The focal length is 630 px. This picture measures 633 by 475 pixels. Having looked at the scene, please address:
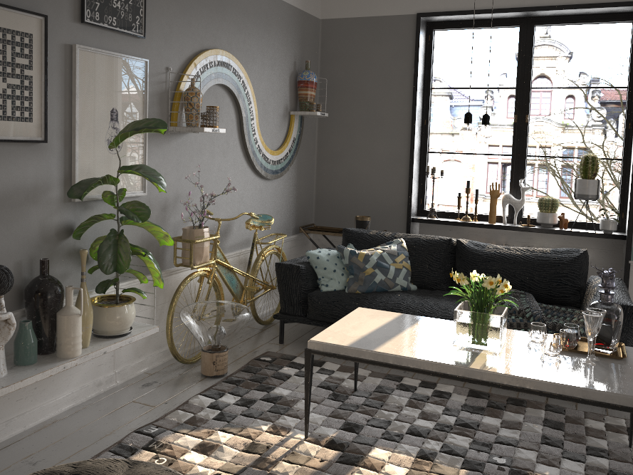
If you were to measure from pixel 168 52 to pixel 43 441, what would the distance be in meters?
2.29

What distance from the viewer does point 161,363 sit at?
406 centimetres

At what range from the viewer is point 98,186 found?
3.37 metres

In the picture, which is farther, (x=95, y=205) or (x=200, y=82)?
(x=200, y=82)

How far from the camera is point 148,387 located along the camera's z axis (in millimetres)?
3679

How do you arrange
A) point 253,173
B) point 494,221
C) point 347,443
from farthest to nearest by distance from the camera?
point 494,221 → point 253,173 → point 347,443

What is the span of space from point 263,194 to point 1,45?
106 inches

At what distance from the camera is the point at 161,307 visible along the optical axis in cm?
405

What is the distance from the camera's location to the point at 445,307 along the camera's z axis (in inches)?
164

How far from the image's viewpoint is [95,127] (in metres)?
3.30

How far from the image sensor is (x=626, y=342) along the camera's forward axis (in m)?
3.70

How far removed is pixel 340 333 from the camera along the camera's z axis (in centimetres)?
314

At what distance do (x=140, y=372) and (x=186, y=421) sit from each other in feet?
2.55

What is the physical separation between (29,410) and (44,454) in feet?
1.11

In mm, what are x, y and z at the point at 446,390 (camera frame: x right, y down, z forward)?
(761, 892, 3771)

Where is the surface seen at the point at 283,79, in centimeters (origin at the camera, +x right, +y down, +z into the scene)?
(-28, -135, 530)

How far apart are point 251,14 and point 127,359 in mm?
2674

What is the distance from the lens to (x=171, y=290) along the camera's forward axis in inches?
163

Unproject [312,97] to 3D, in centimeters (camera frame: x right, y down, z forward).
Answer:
(-3, -123, 548)

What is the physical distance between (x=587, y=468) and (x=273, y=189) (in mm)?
3207

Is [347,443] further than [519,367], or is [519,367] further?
[347,443]

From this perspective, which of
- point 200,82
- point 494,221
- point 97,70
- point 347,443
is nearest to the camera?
point 347,443
